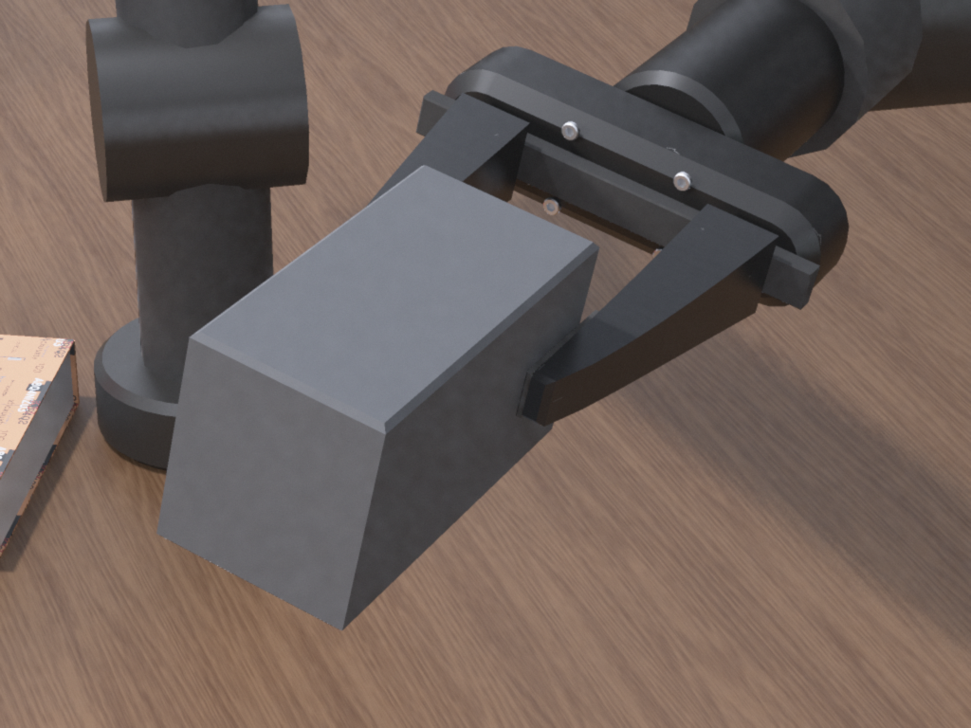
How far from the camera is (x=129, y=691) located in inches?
41.58

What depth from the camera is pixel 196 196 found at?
114.8 cm

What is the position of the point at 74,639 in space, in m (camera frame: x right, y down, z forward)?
(-0.163, 0.109, 1.086)

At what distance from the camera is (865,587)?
3.678 ft

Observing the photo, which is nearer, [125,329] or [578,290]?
[578,290]

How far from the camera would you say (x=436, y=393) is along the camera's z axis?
0.593 m

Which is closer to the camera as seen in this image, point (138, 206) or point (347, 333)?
point (347, 333)

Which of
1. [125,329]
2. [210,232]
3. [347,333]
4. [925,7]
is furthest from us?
[125,329]

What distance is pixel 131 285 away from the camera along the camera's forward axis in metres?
1.348

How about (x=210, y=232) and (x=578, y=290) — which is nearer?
(x=578, y=290)

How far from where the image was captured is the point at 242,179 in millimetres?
1147

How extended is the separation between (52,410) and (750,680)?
344 millimetres

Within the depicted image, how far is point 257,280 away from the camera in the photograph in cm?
118.2

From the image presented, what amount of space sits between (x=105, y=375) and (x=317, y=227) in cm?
23.2

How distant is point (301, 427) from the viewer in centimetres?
58.5

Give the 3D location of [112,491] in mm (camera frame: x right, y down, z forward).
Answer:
(-161, 55, 1182)

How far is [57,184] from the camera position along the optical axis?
144.7 cm

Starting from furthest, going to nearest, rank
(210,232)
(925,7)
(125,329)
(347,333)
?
(125,329) > (210,232) > (925,7) > (347,333)

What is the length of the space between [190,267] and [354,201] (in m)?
0.276

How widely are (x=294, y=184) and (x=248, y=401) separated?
57.7 cm

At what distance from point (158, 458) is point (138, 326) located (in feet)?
0.252

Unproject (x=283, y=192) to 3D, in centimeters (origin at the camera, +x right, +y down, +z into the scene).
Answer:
(-10.6, -9.0, 144.0)

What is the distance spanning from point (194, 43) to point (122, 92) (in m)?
0.037
